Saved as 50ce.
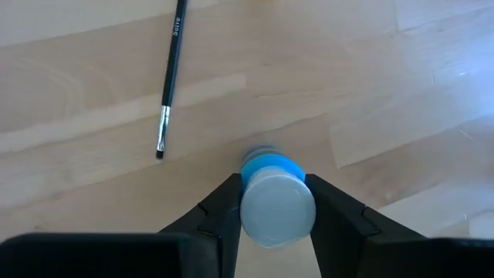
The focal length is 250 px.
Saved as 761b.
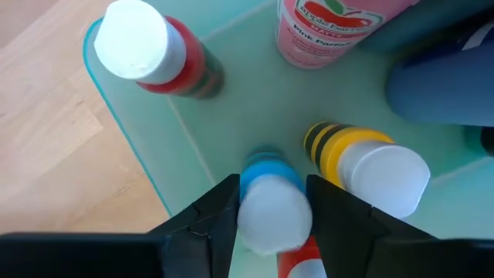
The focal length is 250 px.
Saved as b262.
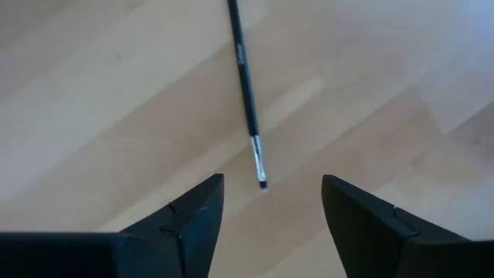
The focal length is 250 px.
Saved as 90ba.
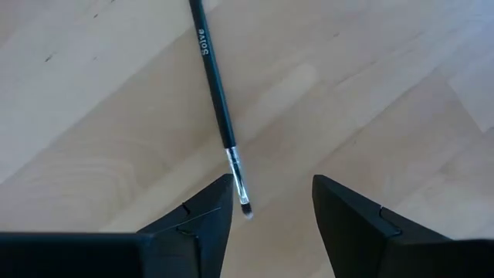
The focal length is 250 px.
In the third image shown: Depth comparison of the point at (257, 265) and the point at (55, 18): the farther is the point at (257, 265).
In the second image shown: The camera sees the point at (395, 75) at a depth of 163 millimeters.
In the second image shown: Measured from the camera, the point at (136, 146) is 195 millimeters away.
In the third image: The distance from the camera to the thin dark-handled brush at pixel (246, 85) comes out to 156 millimeters.
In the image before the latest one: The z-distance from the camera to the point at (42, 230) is 154 millimeters.
